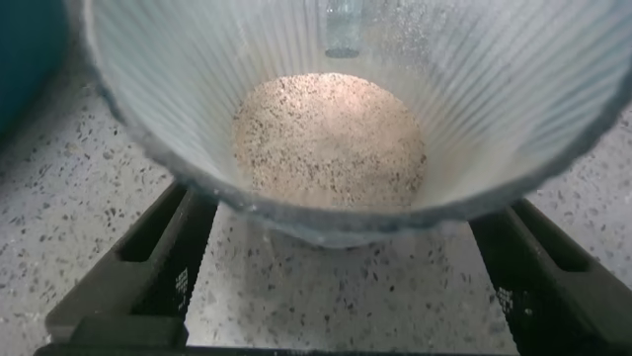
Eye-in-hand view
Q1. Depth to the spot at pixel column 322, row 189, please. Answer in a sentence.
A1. The camera's distance to the spot at pixel column 322, row 189 comes out to 14.7 cm.

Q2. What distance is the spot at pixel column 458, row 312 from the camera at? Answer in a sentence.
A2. In camera coordinates, the spot at pixel column 458, row 312 has a depth of 13.0 cm.

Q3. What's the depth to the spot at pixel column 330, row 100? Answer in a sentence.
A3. The camera is separated from the spot at pixel column 330, row 100 by 15.9 cm.

